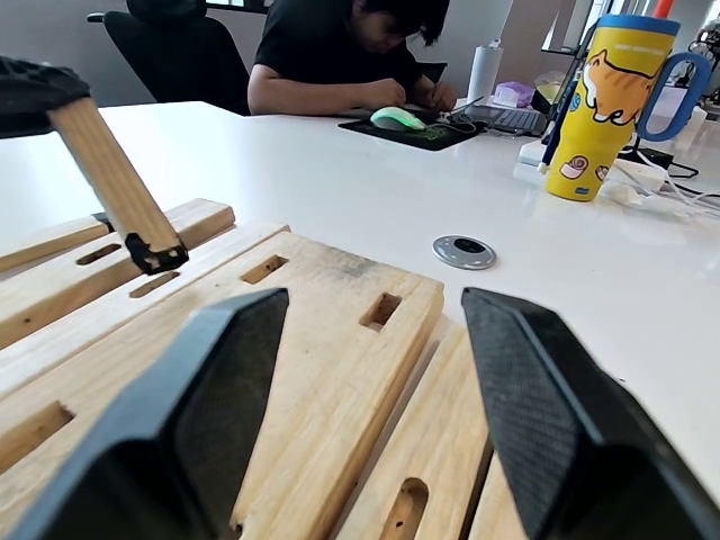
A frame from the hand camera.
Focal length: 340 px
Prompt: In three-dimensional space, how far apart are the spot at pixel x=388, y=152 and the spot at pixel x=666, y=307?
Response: Looks like 454 millimeters.

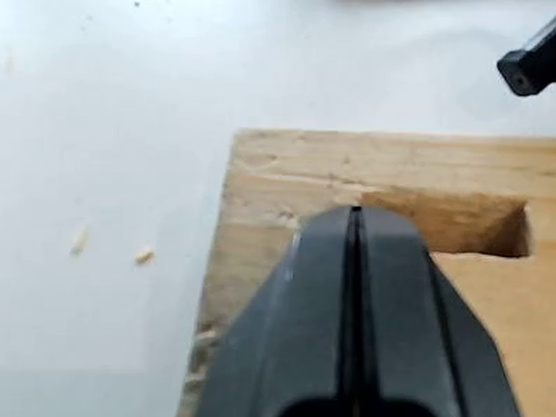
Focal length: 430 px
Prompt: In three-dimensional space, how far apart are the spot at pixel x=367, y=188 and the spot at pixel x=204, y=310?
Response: Looks like 48 millimeters.

